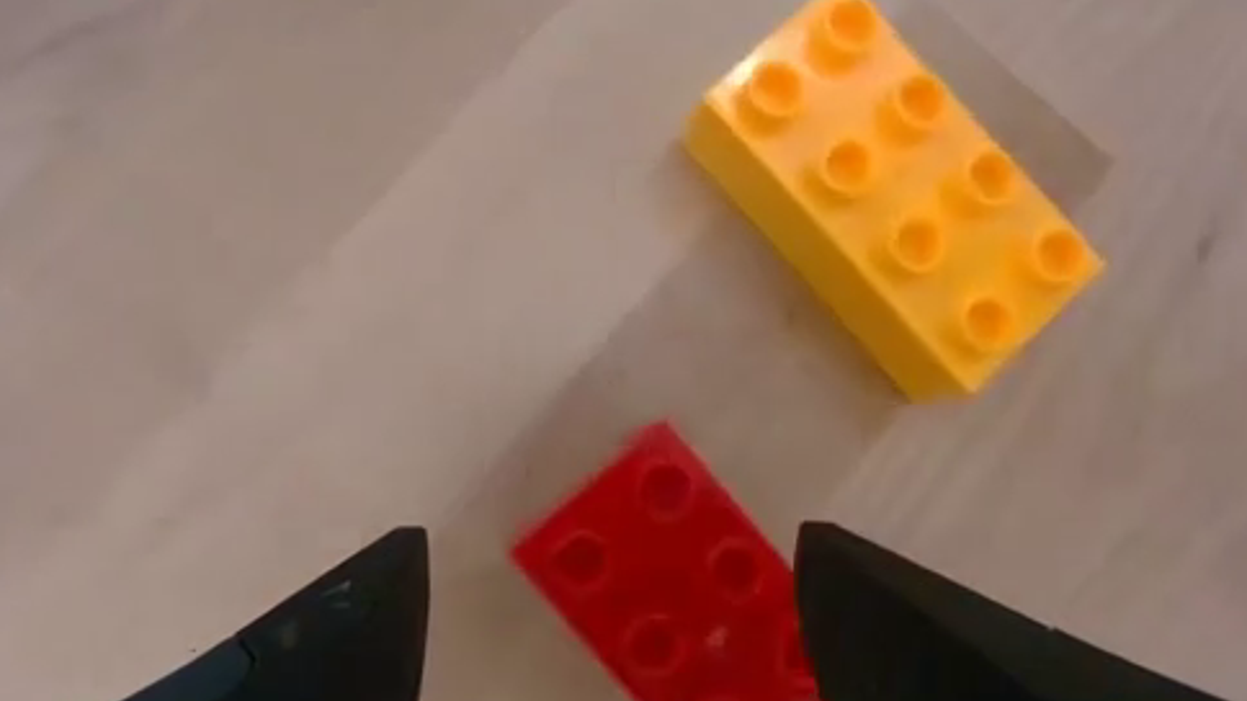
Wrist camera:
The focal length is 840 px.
If I put my fingers on the left side of the red block near (647, 557), from the camera's view, are they between the red block near (647, 557) and the yellow block near (838, 143)?
no
Suppose someone rolled the yellow block near (838, 143) directly at the red block near (647, 557). Would it head toward the right or left of the photo?
left
